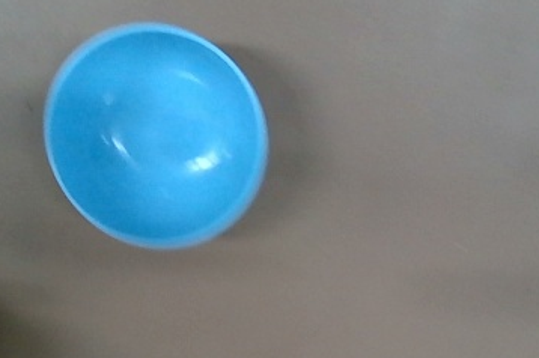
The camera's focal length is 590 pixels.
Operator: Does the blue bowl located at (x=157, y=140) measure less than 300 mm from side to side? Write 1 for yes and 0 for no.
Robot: 1
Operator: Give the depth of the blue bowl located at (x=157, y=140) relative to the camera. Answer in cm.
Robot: I'd estimate 39.3 cm.
